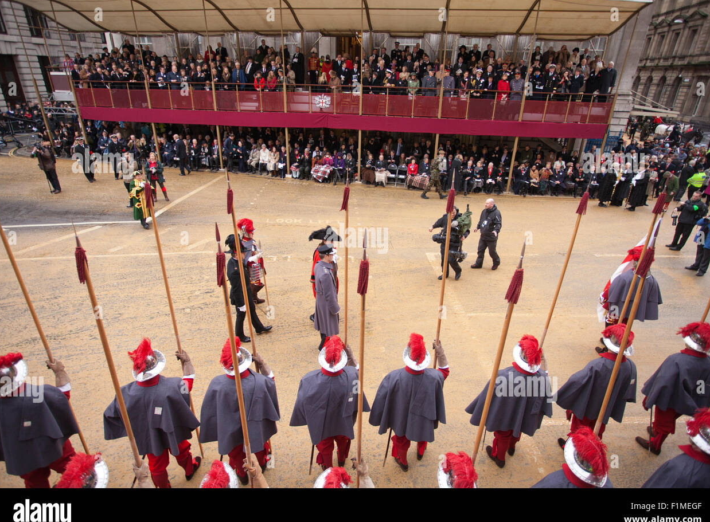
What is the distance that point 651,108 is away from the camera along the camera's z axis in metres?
25.5

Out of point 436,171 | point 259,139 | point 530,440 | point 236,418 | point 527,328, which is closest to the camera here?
point 236,418

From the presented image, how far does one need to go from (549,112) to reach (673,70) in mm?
40807

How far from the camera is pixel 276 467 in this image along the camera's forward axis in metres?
4.49

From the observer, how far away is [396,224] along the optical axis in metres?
12.4

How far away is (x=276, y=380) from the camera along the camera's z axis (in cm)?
589

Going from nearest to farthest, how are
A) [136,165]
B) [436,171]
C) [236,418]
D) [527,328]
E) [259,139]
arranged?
1. [236,418]
2. [527,328]
3. [136,165]
4. [436,171]
5. [259,139]

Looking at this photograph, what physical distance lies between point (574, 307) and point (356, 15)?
1505 cm

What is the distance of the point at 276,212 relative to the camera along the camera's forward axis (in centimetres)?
1317

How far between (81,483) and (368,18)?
1822 centimetres

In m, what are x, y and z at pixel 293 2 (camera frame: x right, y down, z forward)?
(-2.43, -10.27, 15.52)

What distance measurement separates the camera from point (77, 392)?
5.52 meters

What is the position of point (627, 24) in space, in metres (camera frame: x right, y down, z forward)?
(13.05, -11.33, 18.59)

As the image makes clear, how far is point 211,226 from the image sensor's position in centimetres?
1177

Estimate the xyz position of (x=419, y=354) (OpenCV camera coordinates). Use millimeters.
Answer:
(655, 957, 3919)

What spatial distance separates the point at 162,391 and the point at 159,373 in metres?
0.18

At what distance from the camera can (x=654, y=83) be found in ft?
153

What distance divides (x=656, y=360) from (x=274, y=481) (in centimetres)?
637

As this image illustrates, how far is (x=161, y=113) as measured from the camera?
18039 millimetres

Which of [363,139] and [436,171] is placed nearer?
[436,171]

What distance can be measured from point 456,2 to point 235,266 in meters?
13.9

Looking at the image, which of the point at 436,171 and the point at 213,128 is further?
the point at 213,128

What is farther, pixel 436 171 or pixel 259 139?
pixel 259 139
